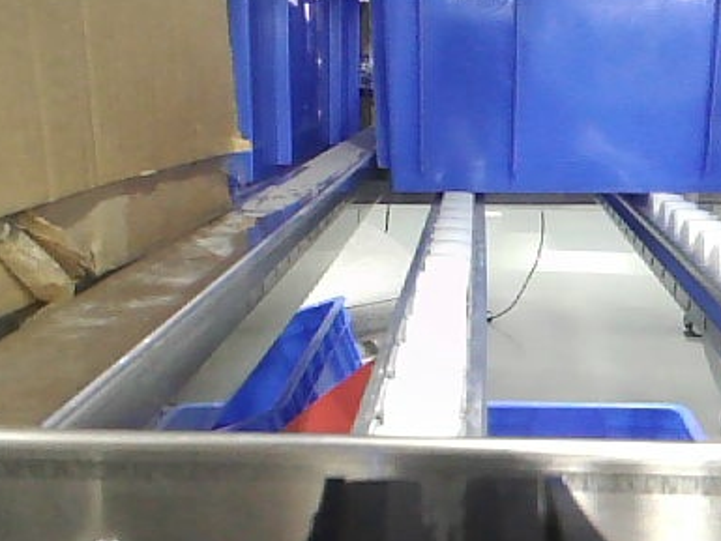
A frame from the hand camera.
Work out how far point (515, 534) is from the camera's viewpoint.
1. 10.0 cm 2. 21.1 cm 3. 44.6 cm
1. 10.0 cm
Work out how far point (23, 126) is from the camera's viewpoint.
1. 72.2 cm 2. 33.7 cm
2. 33.7 cm
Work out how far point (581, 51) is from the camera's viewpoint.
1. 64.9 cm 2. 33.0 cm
1. 64.9 cm
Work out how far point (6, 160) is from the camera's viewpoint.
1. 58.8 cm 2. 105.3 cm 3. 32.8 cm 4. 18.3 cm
3. 32.8 cm
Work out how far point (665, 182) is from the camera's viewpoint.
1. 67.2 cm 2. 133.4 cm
1. 67.2 cm
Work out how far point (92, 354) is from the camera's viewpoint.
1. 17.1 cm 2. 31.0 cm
2. 31.0 cm
